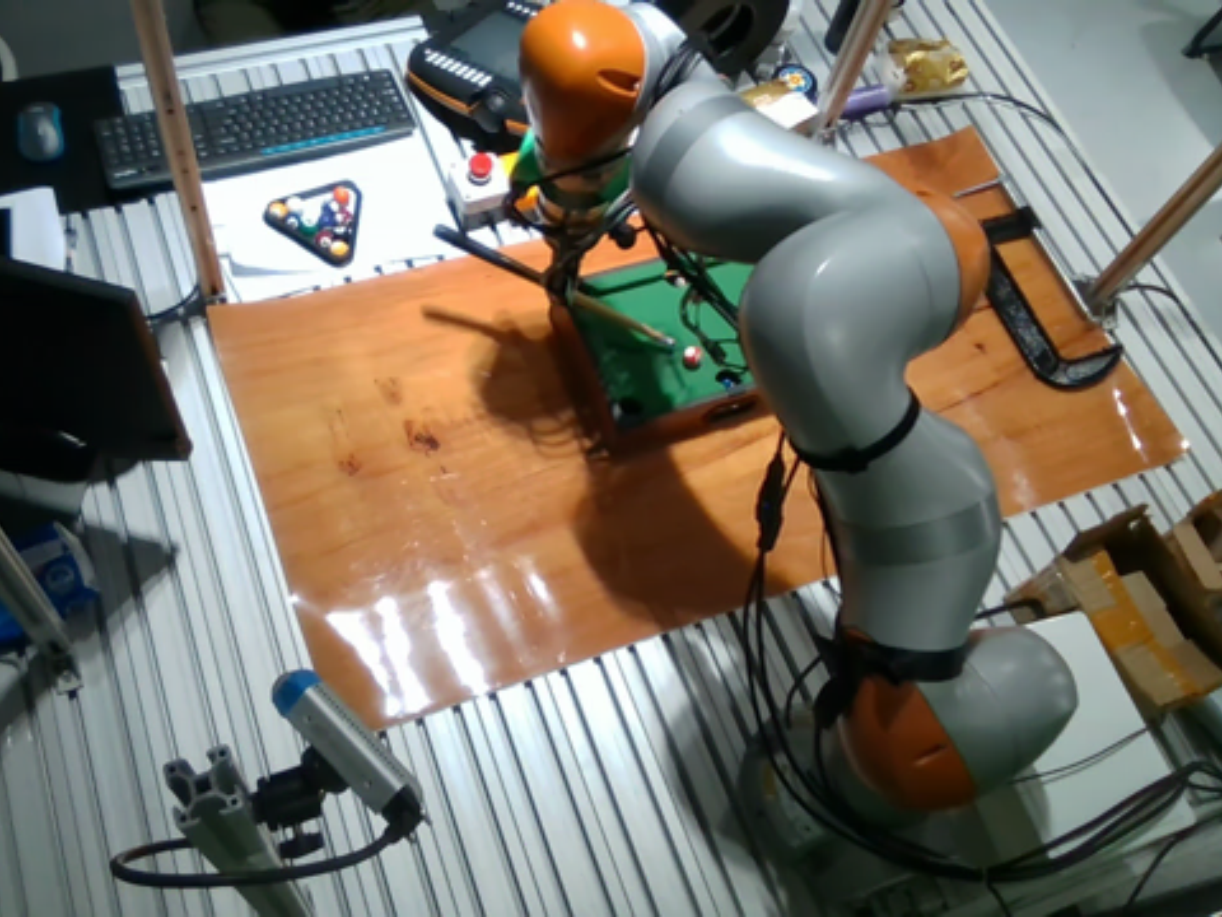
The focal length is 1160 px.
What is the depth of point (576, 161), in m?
1.19
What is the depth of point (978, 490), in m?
0.92
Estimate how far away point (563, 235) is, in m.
1.33
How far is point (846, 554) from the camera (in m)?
0.98
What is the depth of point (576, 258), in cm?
138.6
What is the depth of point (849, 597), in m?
0.98
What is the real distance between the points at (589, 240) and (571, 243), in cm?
2.1
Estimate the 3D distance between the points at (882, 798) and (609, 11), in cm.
76.0
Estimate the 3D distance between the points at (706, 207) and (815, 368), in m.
0.20
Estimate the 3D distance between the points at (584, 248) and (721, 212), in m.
0.38
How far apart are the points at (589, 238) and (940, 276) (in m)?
0.53
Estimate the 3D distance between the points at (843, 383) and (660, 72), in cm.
43.4
